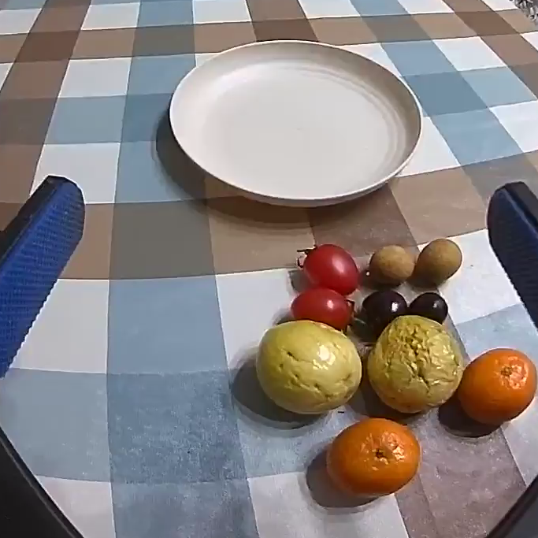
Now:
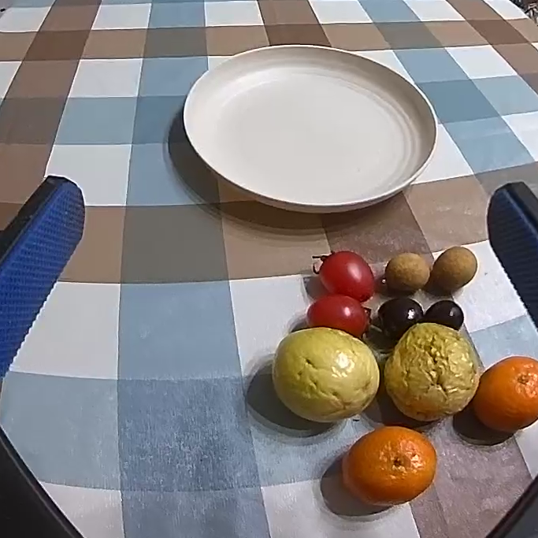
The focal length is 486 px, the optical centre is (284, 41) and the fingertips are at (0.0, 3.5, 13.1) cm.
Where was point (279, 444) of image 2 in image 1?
[265, 436]
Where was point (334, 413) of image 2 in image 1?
[317, 406]
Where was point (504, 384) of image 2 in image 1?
[488, 376]
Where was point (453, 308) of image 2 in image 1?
[437, 300]
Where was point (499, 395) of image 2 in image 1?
[483, 388]
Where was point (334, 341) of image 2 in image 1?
[315, 334]
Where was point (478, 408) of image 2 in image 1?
[463, 400]
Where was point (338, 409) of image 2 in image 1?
[320, 401]
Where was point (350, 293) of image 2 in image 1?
[334, 286]
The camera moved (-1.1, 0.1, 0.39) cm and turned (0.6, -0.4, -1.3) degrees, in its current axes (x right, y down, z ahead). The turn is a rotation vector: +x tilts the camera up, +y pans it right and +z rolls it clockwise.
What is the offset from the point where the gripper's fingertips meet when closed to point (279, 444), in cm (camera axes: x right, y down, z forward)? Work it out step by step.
In image 1: (265, 436)
Lens distortion: too large to triangulate
Estimated depth ≈ 19.7 cm
Right of the camera ≈ -0.3 cm
Down from the camera ≈ 22.1 cm
From the fingertips = (right, down, depth) - fingertips = (-0.3, 22.1, 19.7) - (0.0, 3.5, 13.1) = (-0.3, 18.6, 6.6) cm
Is that point where the fingertips would close? no
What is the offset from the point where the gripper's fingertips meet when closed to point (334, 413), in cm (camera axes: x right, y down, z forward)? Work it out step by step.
In image 1: (317, 406)
Lens distortion: too large to triangulate
Estimated depth ≈ 18.4 cm
Right of the camera ≈ 2.4 cm
Down from the camera ≈ 18.2 cm
From the fingertips = (right, down, depth) - fingertips = (2.4, 18.2, 18.4) - (0.0, 3.5, 13.1) = (2.4, 14.7, 5.3) cm
Is that point where the fingertips would close? no
